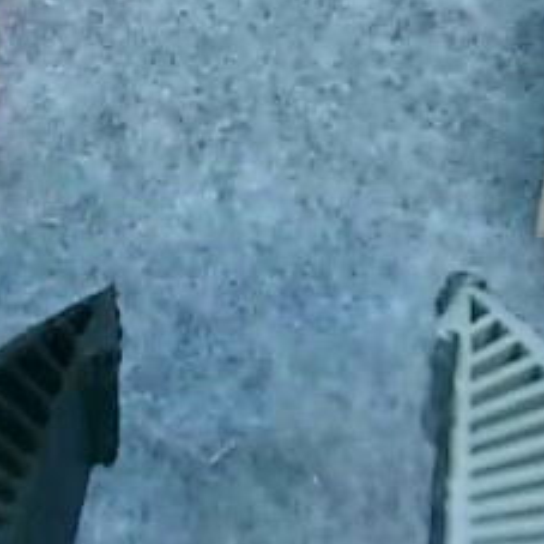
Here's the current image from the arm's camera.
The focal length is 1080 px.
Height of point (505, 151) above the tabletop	0.0 centimeters.
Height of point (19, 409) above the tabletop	3.2 centimeters.
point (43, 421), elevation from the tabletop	3.3 centimeters.
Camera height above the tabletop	13.8 centimeters.
